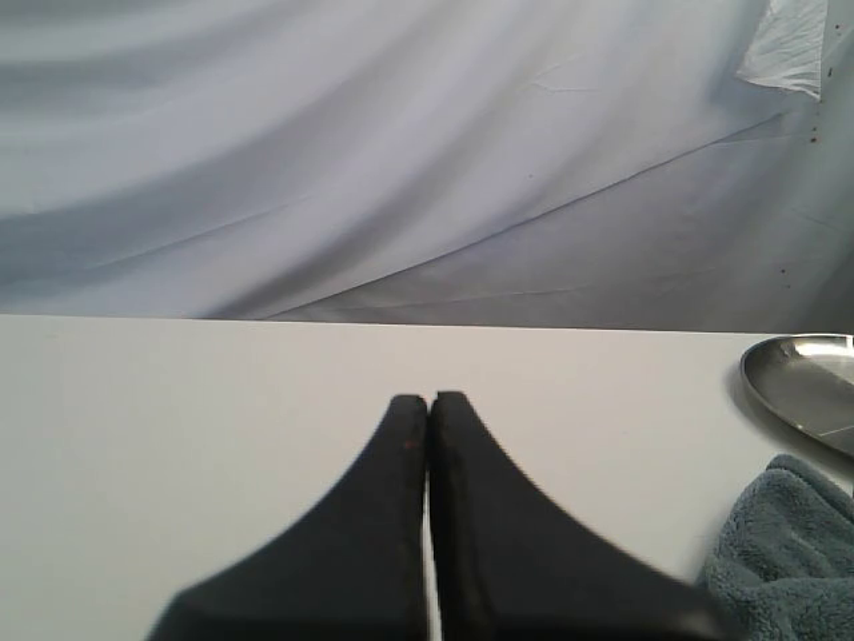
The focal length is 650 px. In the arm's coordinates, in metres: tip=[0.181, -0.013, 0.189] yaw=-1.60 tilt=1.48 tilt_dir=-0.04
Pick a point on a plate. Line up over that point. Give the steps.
Plate: pixel (806, 387)
Where the gripper would land: below the picture
Offset right in the picture ~ 0.252 m
Offset up in the picture ~ 0.266 m
Picture right, in the arm's axes = (cos(yaw), sin(yaw)) = (cos(-1.60), sin(-1.60)) = (-0.029, -1.000)
Picture up, in the arm's axes = (-sin(yaw), cos(yaw)) = (1.000, -0.029)
Move = offset right * picture right + offset up * picture up = 0.252 * (-0.029, -1.000) + 0.266 * (1.000, -0.029) = (0.259, -0.260) m
Goal = tip + move = (0.181, -0.013) + (0.259, -0.260) = (0.440, -0.273) m
Length of the move = sqrt(0.259**2 + (-0.260)**2) = 0.367 m
Lined up already (within 0.02 m)? 0.367 >= 0.02, so no
